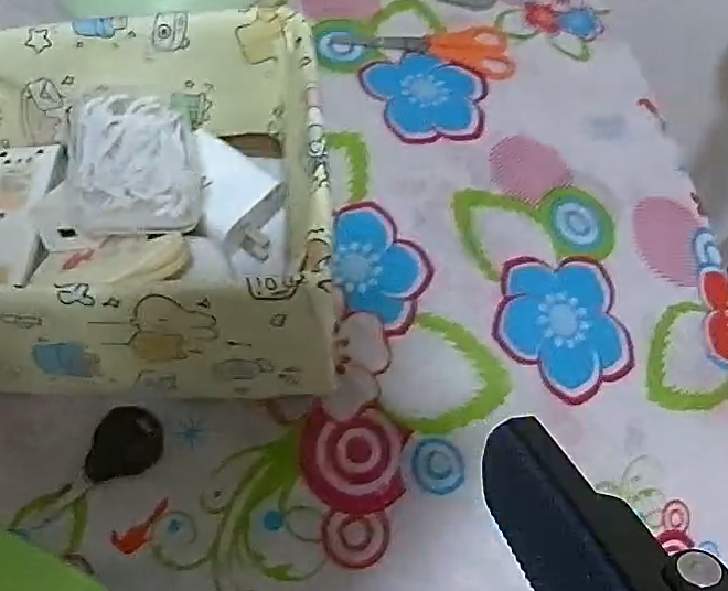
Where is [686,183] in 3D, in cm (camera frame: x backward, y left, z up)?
(-41.0, -21.7, 6.7)

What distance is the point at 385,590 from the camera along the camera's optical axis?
27.0 cm

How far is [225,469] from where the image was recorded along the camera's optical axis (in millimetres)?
287

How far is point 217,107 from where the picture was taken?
0.33 m

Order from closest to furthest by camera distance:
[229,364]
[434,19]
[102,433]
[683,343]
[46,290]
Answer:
1. [46,290]
2. [229,364]
3. [102,433]
4. [683,343]
5. [434,19]

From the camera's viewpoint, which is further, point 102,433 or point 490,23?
point 490,23

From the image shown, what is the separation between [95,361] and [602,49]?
0.42 metres

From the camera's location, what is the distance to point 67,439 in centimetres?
28.2

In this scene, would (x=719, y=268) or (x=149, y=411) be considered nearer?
(x=149, y=411)

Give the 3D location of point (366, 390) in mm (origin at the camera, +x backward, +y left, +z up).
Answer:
(-315, -2, -44)

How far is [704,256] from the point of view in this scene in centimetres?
38.2

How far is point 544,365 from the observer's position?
1.089ft

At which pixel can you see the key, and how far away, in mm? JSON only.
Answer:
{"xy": [122, 447], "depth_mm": 279}

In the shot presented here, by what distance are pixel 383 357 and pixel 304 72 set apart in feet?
0.45

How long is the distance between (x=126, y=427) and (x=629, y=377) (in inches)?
9.78

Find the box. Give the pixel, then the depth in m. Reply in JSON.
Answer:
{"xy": [87, 336], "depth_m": 0.231}

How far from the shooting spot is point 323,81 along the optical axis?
1.364 feet

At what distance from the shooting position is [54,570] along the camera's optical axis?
0.802ft

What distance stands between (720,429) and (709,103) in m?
0.62
